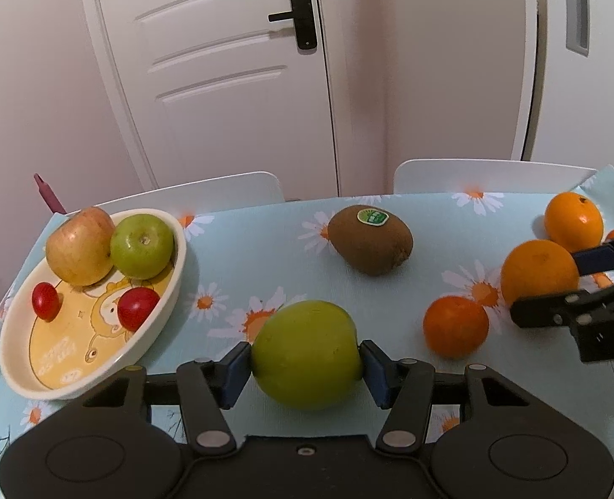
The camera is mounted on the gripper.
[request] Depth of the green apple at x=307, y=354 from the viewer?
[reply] 12.2 centimeters
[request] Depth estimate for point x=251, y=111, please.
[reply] 106.0 centimeters
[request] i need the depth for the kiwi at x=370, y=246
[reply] 20.2 centimeters
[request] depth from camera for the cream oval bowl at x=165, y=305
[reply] 17.9 centimeters
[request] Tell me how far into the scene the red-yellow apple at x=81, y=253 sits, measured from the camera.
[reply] 21.0 centimeters
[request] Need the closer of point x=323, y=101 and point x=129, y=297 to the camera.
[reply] Point x=129, y=297
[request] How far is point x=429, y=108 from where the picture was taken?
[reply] 61.0 centimeters
